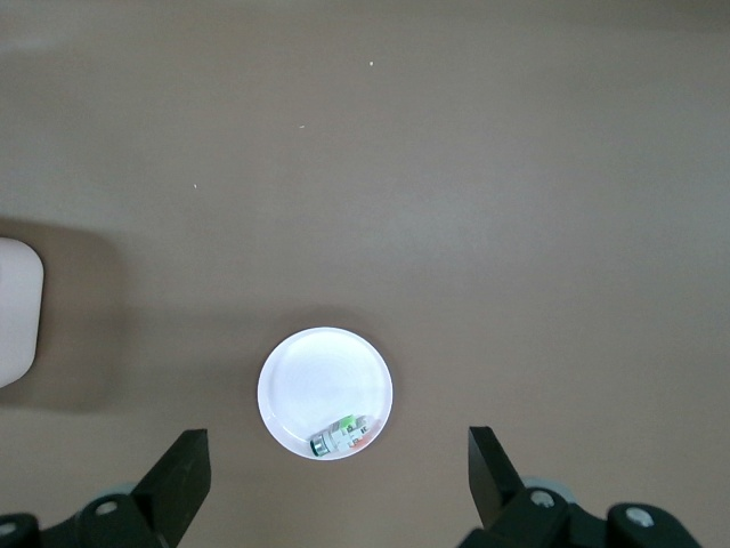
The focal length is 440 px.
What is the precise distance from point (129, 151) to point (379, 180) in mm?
347

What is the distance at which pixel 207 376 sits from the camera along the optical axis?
61.7 cm

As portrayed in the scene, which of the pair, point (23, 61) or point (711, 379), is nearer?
point (23, 61)

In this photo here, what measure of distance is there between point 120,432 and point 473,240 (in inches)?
22.29

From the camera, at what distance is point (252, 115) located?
605 millimetres

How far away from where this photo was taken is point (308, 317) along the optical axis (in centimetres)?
61.8

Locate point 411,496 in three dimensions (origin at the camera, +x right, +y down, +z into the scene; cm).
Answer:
(6.3, 31.6, 63.1)

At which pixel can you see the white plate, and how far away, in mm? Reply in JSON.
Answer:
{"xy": [325, 388], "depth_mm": 617}

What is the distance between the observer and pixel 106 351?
613 mm

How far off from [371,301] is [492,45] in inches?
15.55

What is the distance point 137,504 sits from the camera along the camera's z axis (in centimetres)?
11.2

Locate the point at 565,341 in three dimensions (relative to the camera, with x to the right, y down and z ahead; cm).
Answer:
(28.2, 9.4, 62.8)

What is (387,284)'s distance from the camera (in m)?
0.619

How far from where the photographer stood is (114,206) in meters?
0.606

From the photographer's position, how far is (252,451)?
62.3 centimetres

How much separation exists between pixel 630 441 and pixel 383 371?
376 millimetres
